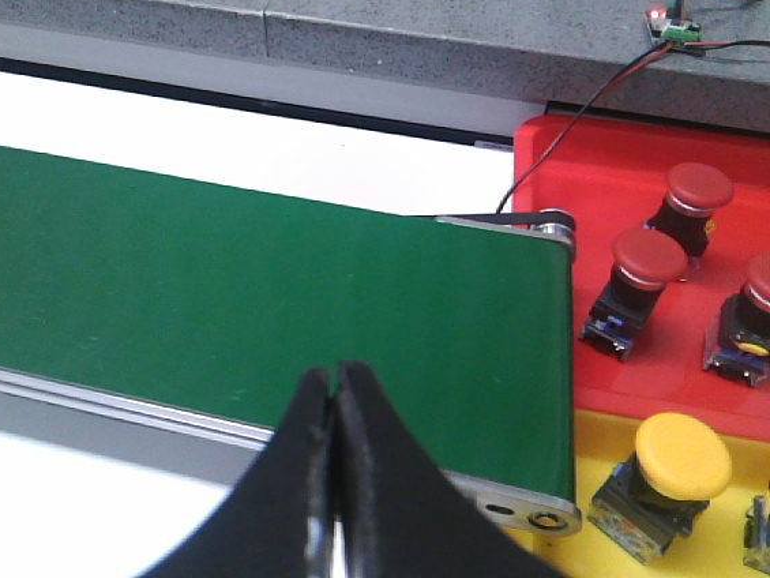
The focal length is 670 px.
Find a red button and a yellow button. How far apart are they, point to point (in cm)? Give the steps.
Red button: pixel (650, 258), depth: about 35.7 cm
Yellow button: pixel (683, 458), depth: about 27.9 cm
Difference in the image plane: about 8.3 cm
Depth difference = 35.7 - 27.9 = 7.8 cm
Straight-line distance = sqrt(difference in the image plane^2 + depth difference^2) = sqrt(8.3^2 + 7.8^2) = 11.4 cm
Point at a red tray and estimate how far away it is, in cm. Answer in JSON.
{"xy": [604, 175], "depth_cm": 51.6}
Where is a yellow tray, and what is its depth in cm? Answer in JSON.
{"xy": [586, 554], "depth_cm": 32.6}
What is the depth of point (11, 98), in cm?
59.3
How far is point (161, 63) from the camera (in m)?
0.575
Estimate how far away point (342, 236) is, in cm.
37.9
